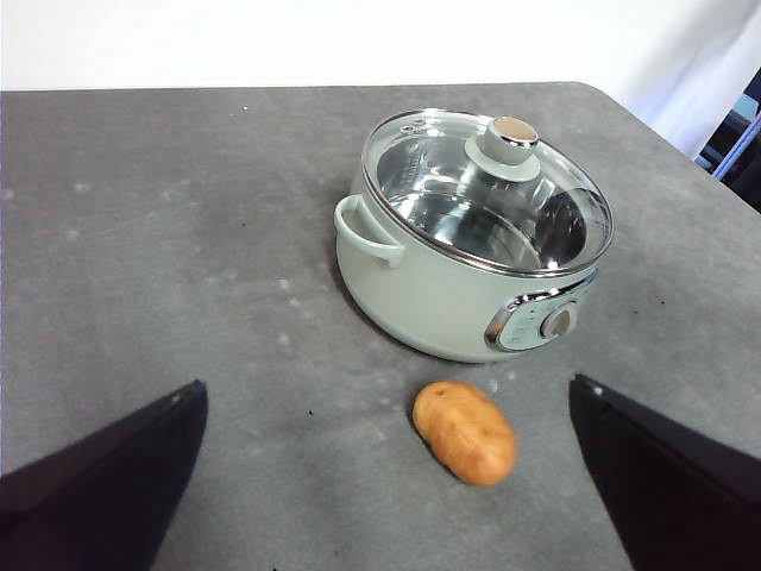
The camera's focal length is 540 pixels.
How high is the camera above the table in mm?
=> 397
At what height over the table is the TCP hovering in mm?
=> 286
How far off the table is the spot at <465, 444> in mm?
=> 43
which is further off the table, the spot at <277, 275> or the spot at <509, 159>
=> spot at <509, 159>
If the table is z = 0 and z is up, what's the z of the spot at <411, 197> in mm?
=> 72
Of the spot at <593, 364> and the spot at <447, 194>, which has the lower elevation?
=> spot at <593, 364>
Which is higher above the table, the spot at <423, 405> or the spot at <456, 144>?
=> spot at <456, 144>
